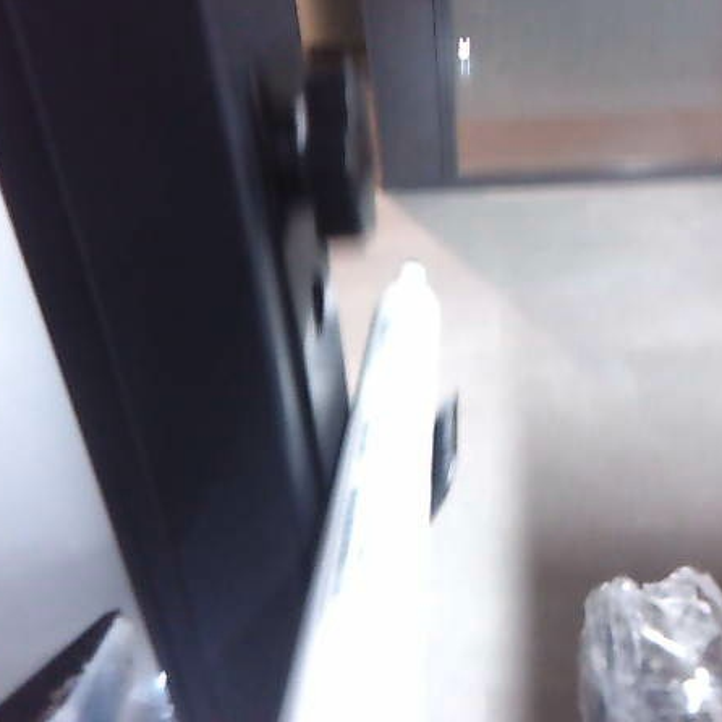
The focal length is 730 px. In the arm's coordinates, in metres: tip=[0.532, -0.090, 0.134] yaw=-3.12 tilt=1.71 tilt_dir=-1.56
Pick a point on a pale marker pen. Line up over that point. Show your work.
Pale marker pen: at (377, 465)
Spot straight below the gripper: (358, 617)
Gap right in the picture ≈ 0.002 m
Gap up in the picture ≈ 0.020 m
Picture right, in the arm's axes = (cos(yaw), sin(yaw)) = (cos(-3.12), sin(-3.12)) = (-1.000, -0.022)
Picture up, in the arm's axes = (-sin(yaw), cos(yaw)) = (0.022, -1.000)
Move = gap right × picture right + gap up × picture up = 0.002 × (-1.000, -0.022) + 0.020 × (0.022, -1.000) = (-0.002, -0.020) m
Target = tip + move = (0.532, -0.090) + (-0.002, -0.020) = (0.530, -0.110) m
Distance to move = √((-0.002)² + (-0.020)²) = 0.02010 m
Lined up before the move (within 0.02 m)? 0.02010 ≥ 0.02, so no
